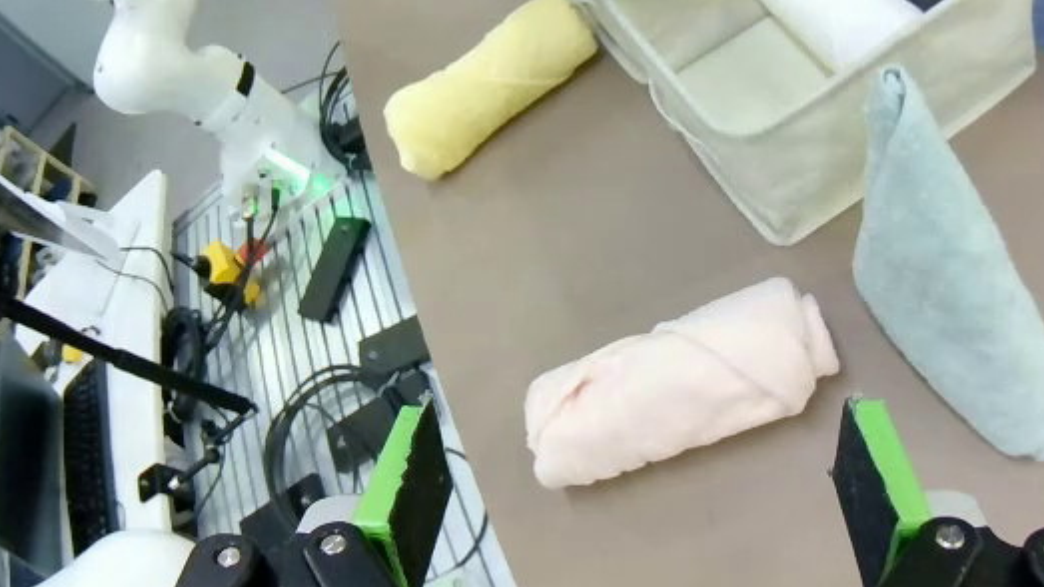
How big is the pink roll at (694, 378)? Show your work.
Actual size: about 21.3 cm
Edges: (527, 439), (827, 330)
Apparent size = sqrt((827 - 527)^2 + (439 - 330)^2) = 319 px
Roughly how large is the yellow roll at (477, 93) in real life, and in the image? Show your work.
Actual size: about 21.7 cm
Edges: (397, 150), (582, 21)
Apparent size = sqrt((582 - 397)^2 + (150 - 21)^2) = 226 px
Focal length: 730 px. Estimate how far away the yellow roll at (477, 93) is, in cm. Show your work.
Distance from the camera = focal length * actual size / apparent size = 730 * 21.7 / 226 = 70.1 cm
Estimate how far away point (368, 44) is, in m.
0.90
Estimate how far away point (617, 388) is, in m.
0.46
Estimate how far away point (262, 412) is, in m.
0.87
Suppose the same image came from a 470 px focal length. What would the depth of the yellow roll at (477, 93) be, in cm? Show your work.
Distance from the camera = focal length * actual size / apparent size = 470 * 21.7 / 226 = 45.1 cm
